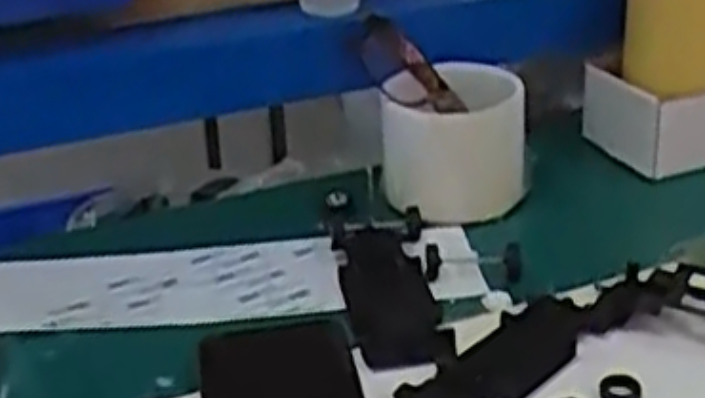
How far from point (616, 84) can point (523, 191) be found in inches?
4.15

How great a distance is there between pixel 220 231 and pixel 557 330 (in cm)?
21.5

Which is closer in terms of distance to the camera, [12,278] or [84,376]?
[84,376]

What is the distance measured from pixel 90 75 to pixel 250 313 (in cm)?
16.7

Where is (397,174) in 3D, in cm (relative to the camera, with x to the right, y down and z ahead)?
(2.7, -1.5, 70.9)

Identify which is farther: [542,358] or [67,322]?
[67,322]

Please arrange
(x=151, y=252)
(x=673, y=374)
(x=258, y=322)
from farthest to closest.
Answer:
(x=151, y=252), (x=258, y=322), (x=673, y=374)

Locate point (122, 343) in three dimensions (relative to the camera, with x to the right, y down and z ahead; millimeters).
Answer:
(-119, 75, 620)

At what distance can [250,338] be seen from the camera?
0.606m

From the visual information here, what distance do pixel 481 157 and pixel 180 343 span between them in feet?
0.682

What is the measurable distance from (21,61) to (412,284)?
0.821 ft

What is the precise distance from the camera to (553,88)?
83.0cm

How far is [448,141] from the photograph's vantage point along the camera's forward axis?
2.266 ft

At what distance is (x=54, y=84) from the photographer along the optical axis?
681 mm

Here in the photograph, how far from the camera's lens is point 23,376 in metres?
0.613

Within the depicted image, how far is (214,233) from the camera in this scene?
2.294ft

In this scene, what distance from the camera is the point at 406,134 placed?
2.324 feet

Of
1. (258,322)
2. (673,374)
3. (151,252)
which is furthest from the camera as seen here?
(151,252)

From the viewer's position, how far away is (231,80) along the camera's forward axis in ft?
2.550

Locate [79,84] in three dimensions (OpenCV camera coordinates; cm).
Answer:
(-15.3, -6.4, 67.8)

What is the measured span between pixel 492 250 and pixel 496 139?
7.2 centimetres

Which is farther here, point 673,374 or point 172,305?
point 172,305

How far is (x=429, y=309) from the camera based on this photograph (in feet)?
2.056
